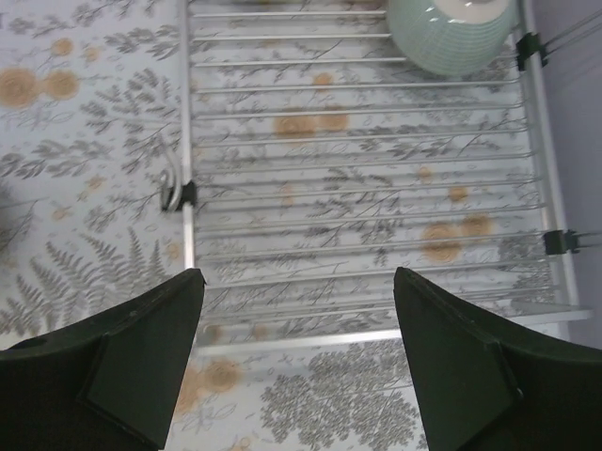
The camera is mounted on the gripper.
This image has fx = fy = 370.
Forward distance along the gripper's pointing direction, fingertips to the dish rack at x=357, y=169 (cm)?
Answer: approximately 19 centimetres
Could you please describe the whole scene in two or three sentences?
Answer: A metal rack with parallel bars rests on a pale surface patterned with leaves and orange-brown flowers. A pale mint, rounded bowl-like item sits at the top of the rack, partly cut off by the edge of the photo. Two dark gripper fingers reach in from the bottom corners.
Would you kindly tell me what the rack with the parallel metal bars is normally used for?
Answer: It is normally used to hold washed dishes while they drain and dry.
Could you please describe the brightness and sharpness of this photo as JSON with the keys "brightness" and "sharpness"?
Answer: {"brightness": "somewhat dim", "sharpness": "slightly soft"}
